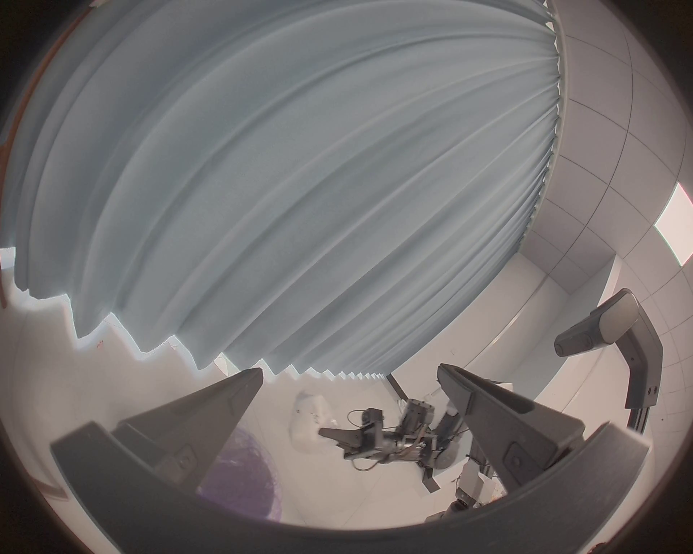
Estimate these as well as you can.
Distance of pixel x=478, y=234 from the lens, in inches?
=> Its depth is about 39.6 inches.
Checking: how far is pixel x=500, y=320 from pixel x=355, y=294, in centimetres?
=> About 255.6 centimetres.
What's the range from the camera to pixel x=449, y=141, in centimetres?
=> Approximately 43.8 centimetres.
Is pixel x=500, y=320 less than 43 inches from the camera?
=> No
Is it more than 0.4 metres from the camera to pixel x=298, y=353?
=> Yes
